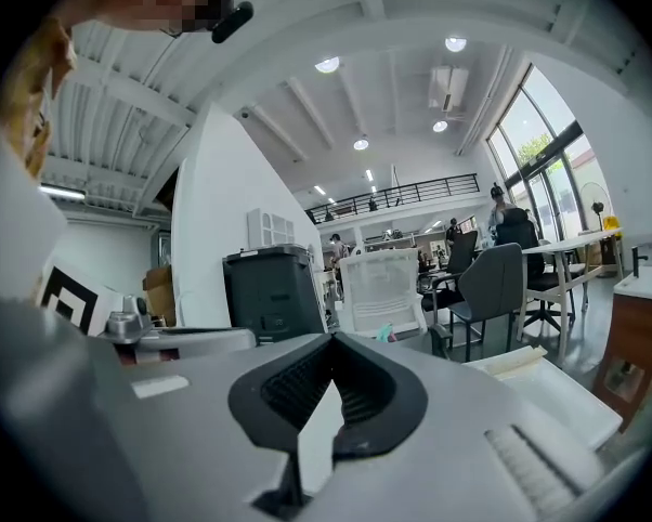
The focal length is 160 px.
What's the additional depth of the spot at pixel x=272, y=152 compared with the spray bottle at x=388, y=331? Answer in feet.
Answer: ~15 ft
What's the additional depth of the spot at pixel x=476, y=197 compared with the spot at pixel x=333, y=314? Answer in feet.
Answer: ~4 ft
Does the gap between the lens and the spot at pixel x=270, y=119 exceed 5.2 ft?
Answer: yes
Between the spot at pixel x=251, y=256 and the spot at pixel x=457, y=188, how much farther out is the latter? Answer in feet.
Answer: ~11 ft
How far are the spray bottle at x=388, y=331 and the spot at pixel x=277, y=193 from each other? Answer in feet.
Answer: ~11 ft
